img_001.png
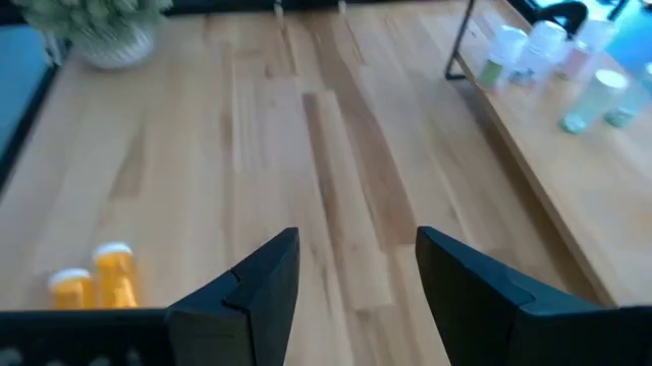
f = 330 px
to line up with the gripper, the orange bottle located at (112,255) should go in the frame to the right.
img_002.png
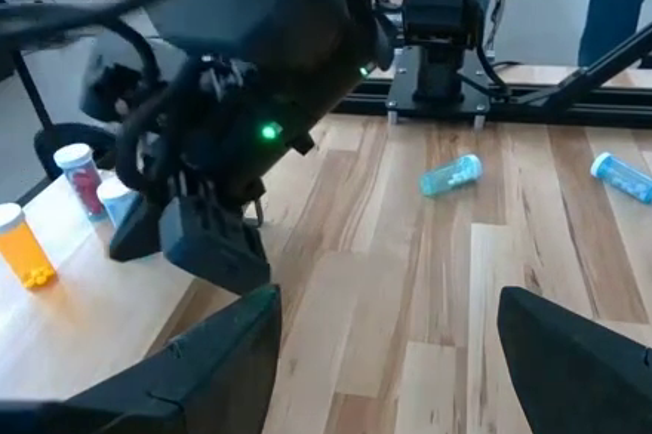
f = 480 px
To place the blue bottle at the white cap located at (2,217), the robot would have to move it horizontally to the left in the image.
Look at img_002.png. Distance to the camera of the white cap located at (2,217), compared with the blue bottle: closer.
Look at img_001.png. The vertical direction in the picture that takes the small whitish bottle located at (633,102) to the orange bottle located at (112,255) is down.
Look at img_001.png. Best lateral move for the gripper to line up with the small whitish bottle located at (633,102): right.
